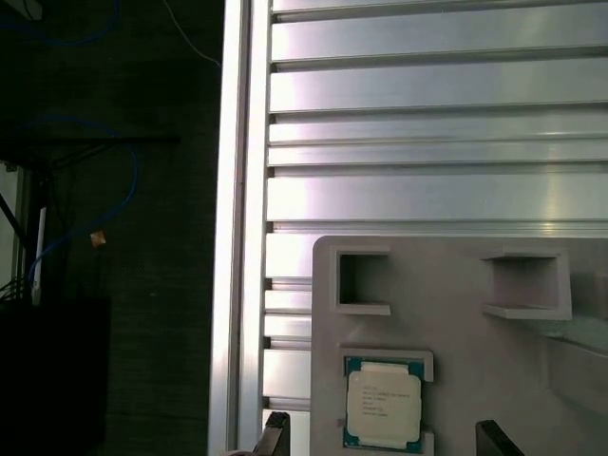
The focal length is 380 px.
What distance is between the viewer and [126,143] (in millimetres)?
1170

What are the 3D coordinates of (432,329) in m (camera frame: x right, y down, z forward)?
(0.083, 0.064, 0.249)

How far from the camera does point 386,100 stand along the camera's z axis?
10.06 inches

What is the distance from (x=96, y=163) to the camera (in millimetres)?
1166

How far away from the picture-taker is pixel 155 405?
1135 mm

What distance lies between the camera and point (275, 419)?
0.375ft

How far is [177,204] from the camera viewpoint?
1.16m

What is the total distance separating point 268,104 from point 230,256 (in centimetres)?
11.0

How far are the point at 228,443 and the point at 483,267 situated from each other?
0.683 feet

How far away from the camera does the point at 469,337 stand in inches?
9.79

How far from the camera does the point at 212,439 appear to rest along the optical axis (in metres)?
0.25

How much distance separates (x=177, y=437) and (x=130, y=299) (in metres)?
0.44

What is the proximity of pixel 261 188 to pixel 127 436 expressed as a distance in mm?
1209

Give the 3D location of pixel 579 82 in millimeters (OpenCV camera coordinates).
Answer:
(187, -103, 255)

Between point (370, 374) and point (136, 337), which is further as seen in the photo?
point (136, 337)

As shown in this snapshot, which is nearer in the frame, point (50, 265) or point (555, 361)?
point (555, 361)

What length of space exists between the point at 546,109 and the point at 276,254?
209 mm

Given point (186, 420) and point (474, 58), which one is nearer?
point (474, 58)

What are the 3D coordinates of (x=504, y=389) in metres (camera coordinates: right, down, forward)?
(0.132, 0.105, 0.248)

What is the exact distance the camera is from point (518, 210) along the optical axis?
253mm

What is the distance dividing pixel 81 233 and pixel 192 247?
1.156ft
